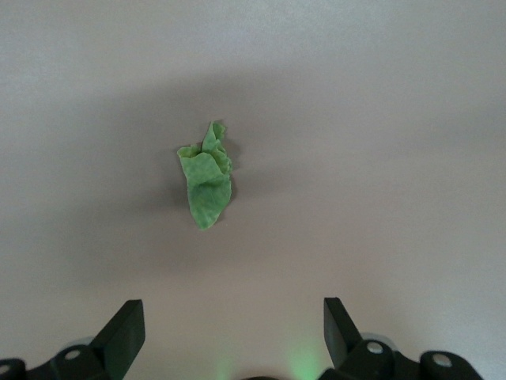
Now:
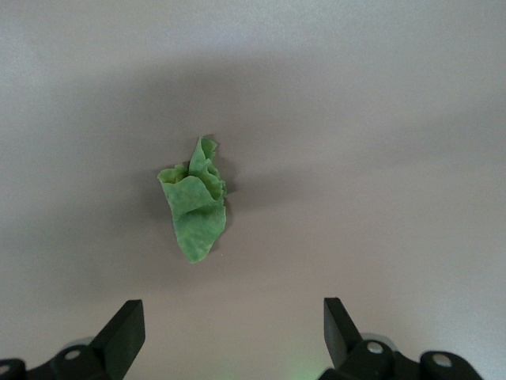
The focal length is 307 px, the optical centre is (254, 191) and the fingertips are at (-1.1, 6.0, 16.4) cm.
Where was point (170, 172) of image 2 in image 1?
[187, 149]
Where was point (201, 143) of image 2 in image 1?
[212, 127]
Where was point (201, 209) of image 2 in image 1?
[211, 182]
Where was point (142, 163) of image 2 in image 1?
[164, 143]
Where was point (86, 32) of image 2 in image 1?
[125, 37]
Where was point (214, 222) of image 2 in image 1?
[221, 193]
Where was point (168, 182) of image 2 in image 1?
[185, 157]
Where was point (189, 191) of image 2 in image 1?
[202, 165]
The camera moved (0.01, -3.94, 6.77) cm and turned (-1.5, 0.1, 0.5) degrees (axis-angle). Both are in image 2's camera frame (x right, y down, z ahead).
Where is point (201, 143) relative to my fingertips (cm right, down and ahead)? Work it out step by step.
In image 1: (212, 127)
Lens distortion: small
Without the rotation = (212, 127) rotated by (1.5, -0.1, -0.5) degrees = (211, 119)
Parallax in y = 119 − 143 = -24 px
Pixels from centre = 119 − 191 = -72 px
Depth = (focal length × move down − pixels from centre × move ahead) ÷ parallax = (307 × (-3.94) − (-72) × 6.77) ÷ (-24) = (-1209.58 − (-487.44)) ÷ (-24) = -722.14 ÷ (-24) = 30.1 cm
Right of the camera = (x − centre x) × depth ÷ focal length = (201 − 254) × 30.1 ÷ 307 = -5.2 cm
Down from the camera = (y − centre y) × depth ÷ focal length = (143 − 191) × 30.1 ÷ 307 = -4.7 cm
From the fingertips = (right, down, depth) − fingertips = (-5.2, -4.7, 30.1) − (-1.1, 6.0, 16.4) = (-4.1, -10.7, 13.7) cm
Between the fingers? no
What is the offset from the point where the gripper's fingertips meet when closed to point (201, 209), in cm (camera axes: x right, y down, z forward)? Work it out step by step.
In image 1: (211, 182)
Lens distortion: small
Without the rotation = (211, 182) rotated by (1.5, -0.1, -0.5) degrees = (210, 174)
Parallax in y = 174 − 209 = -35 px
Pixels from centre = 174 − 191 = -17 px
Depth = (focal length × move down − pixels from centre × move ahead) ÷ parallax = (307 × (-3.94) − (-17) × 6.77) ÷ (-35) = (-1209.58 − (-115.09)) ÷ (-35) = -1094.49 ÷ (-35) = 31.3 cm
Right of the camera = (x − centre x) × depth ÷ focal length = (201 − 254) × 31.3 ÷ 307 = -5.4 cm
Down from the camera = (y − centre y) × depth ÷ focal length = (209 − 191) × 31.3 ÷ 307 = 1.8 cm
From the fingertips = (right, down, depth) − fingertips = (-5.4, 1.8, 31.3) − (-1.1, 6.0, 16.4) = (-4.3, -4.2, 14.9) cm
Between the fingers? no
